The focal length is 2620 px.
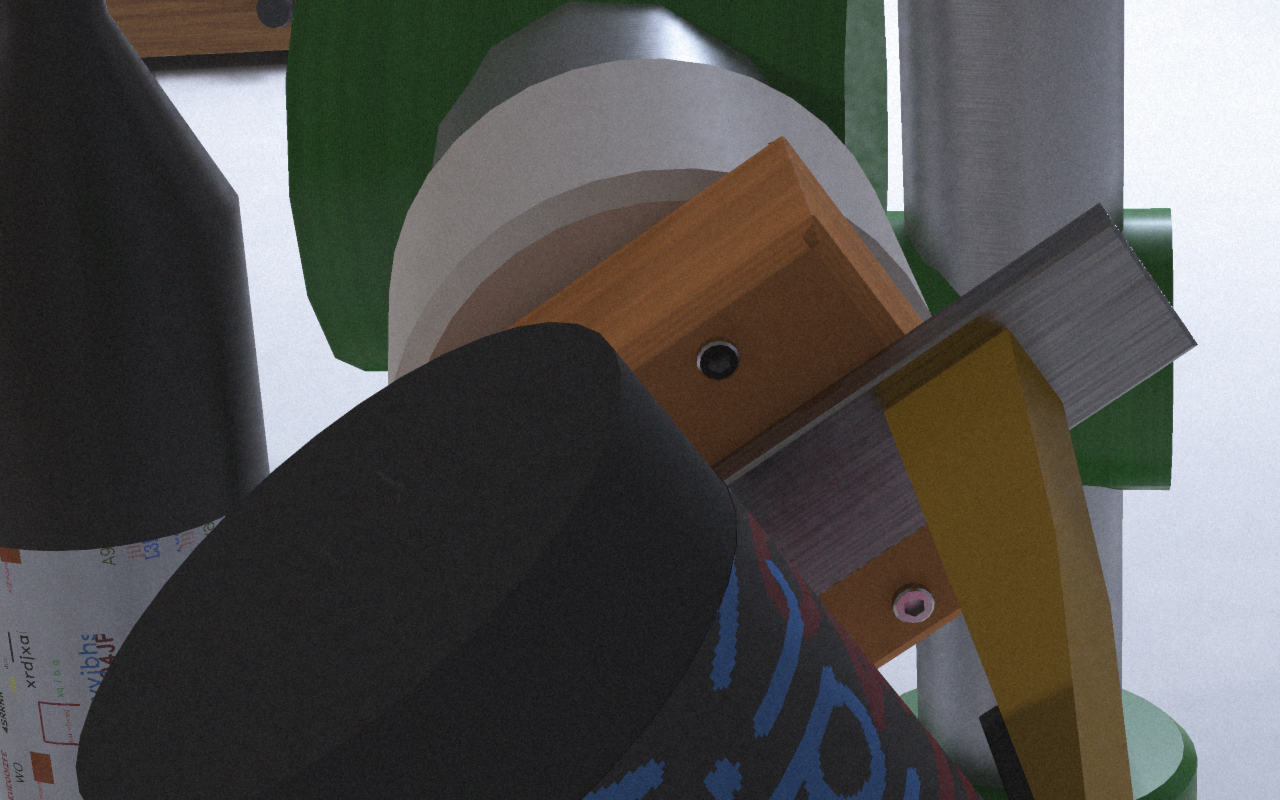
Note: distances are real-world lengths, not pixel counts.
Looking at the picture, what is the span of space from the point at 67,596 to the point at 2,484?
34 millimetres

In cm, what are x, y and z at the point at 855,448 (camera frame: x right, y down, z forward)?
(2.4, 0.5, 29.6)

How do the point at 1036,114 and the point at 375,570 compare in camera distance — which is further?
the point at 1036,114

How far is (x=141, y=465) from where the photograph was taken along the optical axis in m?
0.673

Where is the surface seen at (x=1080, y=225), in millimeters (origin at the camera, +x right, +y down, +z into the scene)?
(49, -19, 290)

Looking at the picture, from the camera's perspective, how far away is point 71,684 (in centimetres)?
68.9

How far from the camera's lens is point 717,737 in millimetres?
189

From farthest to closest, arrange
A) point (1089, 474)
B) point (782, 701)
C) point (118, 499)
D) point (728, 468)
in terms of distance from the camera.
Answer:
point (1089, 474) > point (118, 499) > point (728, 468) > point (782, 701)

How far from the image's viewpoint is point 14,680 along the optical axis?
27.38 inches

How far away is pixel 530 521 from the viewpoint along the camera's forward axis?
0.186 meters

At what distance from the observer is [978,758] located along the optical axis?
2.545 feet

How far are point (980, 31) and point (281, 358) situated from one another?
679mm

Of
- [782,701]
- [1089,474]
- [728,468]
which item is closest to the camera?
[782,701]

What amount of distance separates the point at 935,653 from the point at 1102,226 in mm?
499

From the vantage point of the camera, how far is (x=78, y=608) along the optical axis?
0.682 metres

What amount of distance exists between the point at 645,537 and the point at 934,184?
54.3 cm

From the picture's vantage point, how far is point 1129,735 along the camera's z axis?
0.803 metres

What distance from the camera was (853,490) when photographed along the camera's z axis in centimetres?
29.9

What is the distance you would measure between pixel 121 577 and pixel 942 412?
1.412 ft

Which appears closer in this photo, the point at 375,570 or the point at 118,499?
the point at 375,570

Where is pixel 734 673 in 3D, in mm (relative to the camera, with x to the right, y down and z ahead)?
(7, 20, 191)

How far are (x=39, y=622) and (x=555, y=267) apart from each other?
397mm
